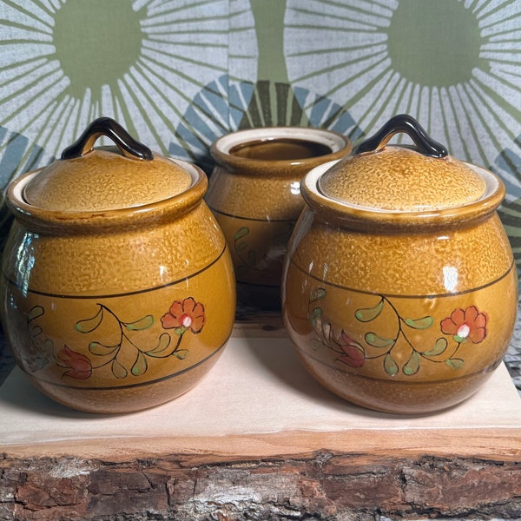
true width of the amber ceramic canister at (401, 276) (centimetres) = 14.0
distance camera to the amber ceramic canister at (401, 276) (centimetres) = 63.4
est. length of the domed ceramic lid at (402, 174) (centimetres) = 9.5
